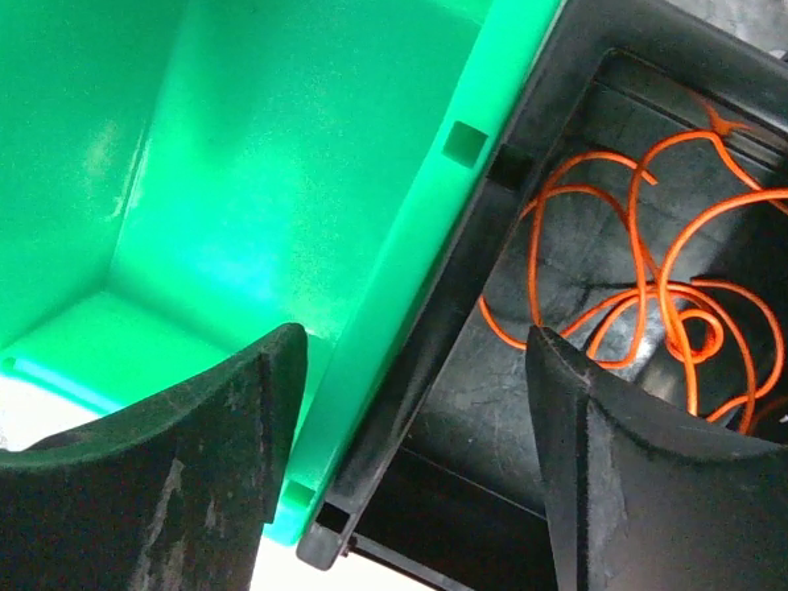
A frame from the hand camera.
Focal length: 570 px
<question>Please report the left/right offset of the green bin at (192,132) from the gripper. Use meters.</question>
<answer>About 0.08 meters left.</answer>
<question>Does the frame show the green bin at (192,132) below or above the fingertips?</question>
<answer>In the frame, the green bin at (192,132) is above the fingertips.</answer>
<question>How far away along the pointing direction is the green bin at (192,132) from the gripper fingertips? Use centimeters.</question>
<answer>About 8 centimeters.</answer>
